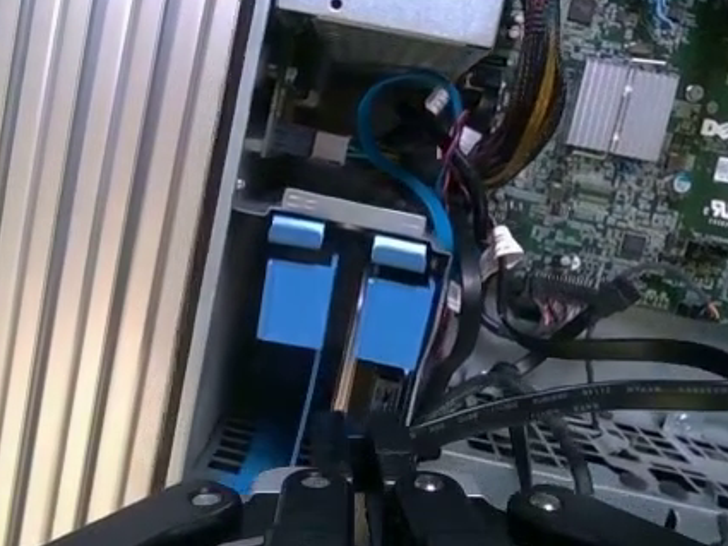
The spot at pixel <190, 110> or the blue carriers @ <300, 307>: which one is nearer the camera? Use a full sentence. Looking at the spot at pixel <190, 110> and the blue carriers @ <300, 307>, the camera sits closer to the blue carriers @ <300, 307>.
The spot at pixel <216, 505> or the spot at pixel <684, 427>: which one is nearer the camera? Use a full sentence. Looking at the spot at pixel <216, 505> and the spot at pixel <684, 427>, the camera sits closer to the spot at pixel <216, 505>.
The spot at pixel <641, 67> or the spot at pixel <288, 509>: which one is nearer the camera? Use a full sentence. Looking at the spot at pixel <641, 67> and the spot at pixel <288, 509>, the camera sits closer to the spot at pixel <288, 509>.
